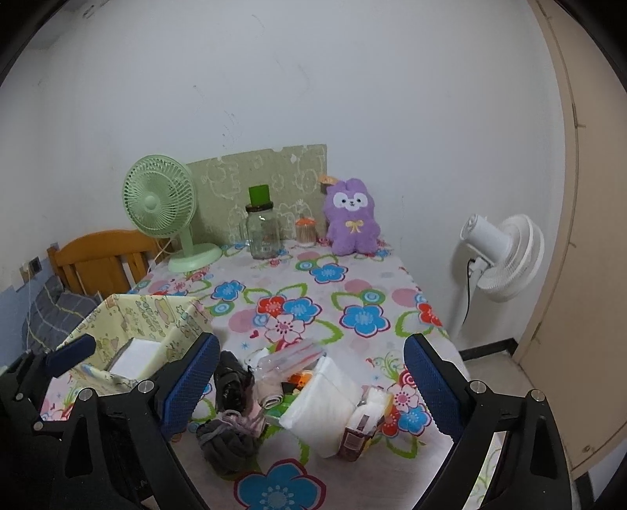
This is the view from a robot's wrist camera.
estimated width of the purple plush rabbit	12.1 centimeters
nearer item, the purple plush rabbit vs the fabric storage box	The fabric storage box
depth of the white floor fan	52.3 centimeters
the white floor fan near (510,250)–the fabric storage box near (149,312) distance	86.2 centimeters
